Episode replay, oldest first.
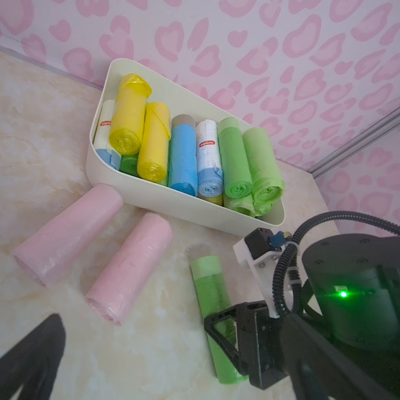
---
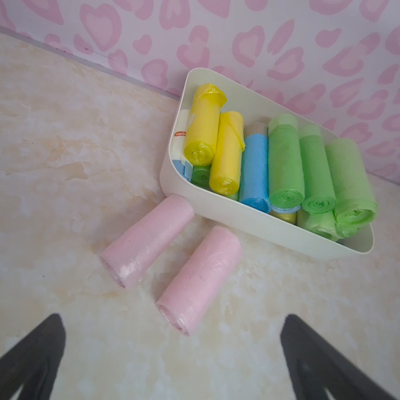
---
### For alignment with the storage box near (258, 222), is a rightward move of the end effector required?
yes

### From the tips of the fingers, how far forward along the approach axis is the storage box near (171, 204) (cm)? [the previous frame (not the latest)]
The axial distance from the jaws to the storage box near (171, 204) is 23.3 centimeters.

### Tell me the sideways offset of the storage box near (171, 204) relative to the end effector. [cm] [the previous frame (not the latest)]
The lateral offset of the storage box near (171, 204) from the gripper fingertips is 0.1 centimeters left.

